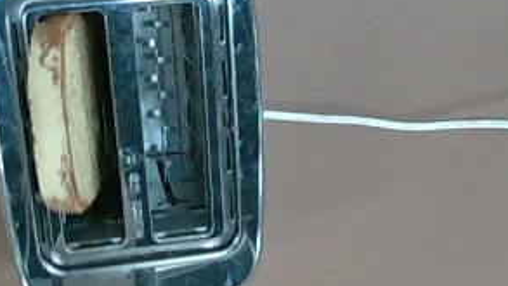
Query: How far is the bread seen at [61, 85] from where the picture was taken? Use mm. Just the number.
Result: 343
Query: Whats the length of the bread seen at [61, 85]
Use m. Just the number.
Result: 0.103
